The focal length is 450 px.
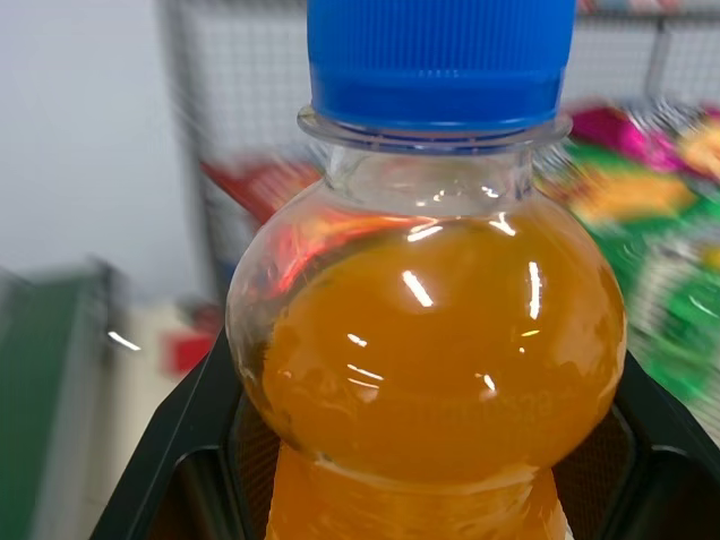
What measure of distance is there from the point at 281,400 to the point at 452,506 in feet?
0.103

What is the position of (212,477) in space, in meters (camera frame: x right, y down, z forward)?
(-0.020, 0.028, 0.060)

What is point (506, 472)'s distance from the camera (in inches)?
2.35

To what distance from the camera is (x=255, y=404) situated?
2.56 inches

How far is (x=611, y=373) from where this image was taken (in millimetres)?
64

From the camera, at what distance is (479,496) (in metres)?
0.067

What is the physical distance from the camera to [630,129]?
15.58 inches

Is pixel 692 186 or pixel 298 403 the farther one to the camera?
pixel 692 186

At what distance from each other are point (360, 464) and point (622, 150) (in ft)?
1.378

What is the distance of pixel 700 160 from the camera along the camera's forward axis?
0.354 meters

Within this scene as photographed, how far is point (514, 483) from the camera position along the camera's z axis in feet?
0.210

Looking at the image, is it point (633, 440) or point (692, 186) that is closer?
point (633, 440)

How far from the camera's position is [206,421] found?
2.45 inches

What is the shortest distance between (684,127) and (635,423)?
1.416 ft

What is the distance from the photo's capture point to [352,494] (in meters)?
0.070

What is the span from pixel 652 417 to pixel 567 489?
20 millimetres

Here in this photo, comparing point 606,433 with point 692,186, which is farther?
point 692,186

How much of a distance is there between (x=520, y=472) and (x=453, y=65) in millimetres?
54

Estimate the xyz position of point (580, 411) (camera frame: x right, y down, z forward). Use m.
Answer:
(0.030, 0.020, 0.061)

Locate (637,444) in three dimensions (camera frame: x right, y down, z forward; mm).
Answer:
(39, 24, 61)
